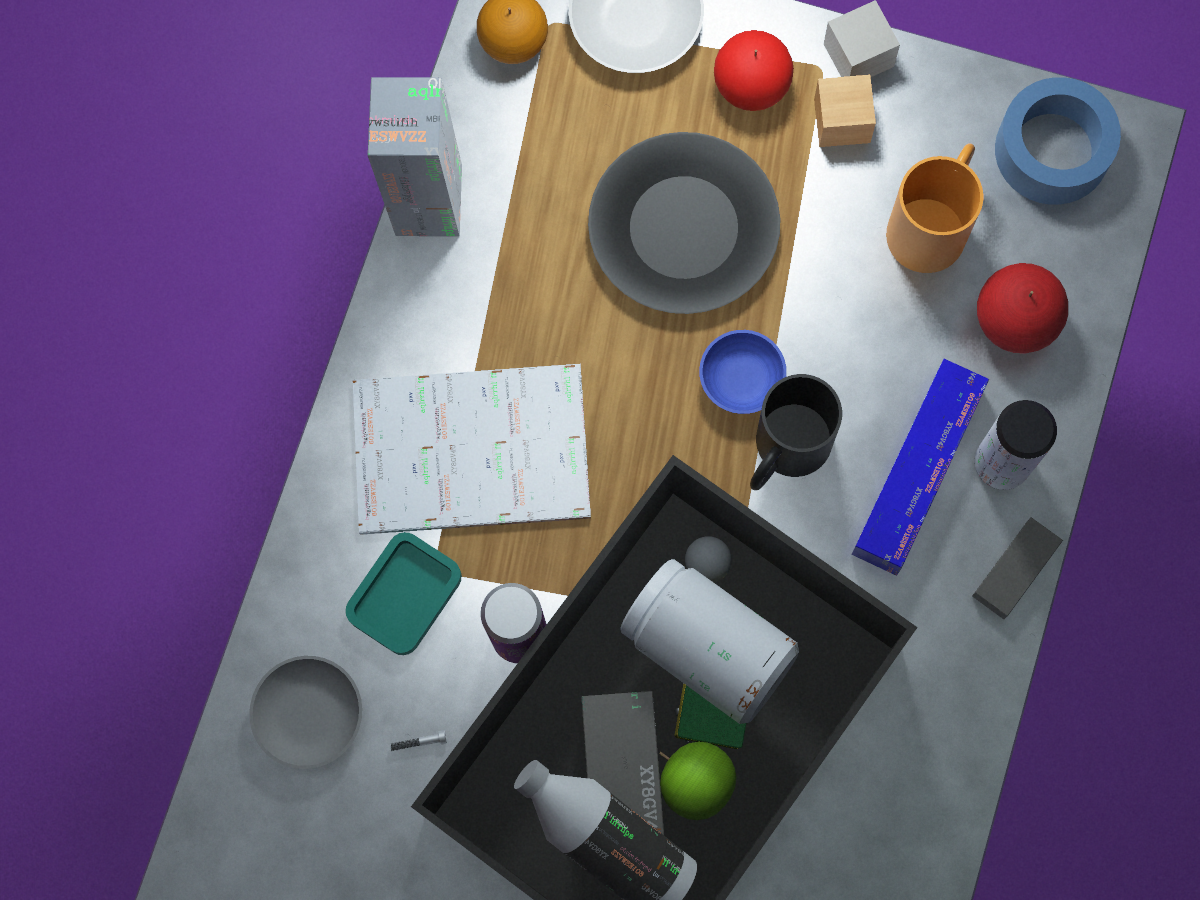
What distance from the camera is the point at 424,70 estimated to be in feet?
9.226

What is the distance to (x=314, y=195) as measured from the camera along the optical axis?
2.774 metres

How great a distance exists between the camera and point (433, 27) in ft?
9.273

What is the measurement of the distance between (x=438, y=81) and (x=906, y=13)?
1.152 m

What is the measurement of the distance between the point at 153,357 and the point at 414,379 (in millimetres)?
844

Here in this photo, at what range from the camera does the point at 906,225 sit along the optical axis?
1.925 meters

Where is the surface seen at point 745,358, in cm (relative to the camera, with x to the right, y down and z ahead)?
(13.8, -8.7, 199.0)

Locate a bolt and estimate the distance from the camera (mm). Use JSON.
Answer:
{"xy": [420, 741], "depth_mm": 1906}

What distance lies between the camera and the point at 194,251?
2.759m

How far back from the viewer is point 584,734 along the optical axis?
6.028 feet

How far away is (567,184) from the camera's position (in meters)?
2.039

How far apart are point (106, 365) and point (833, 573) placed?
4.114 ft

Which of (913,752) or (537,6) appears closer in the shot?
(913,752)

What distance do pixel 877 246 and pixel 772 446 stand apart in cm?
25.5

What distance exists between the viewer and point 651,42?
2.068 metres

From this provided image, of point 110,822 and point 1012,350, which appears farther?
point 110,822

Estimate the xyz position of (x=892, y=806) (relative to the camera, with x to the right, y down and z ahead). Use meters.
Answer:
(0.264, 0.321, 1.893)

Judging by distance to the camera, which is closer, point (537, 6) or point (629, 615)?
point (629, 615)
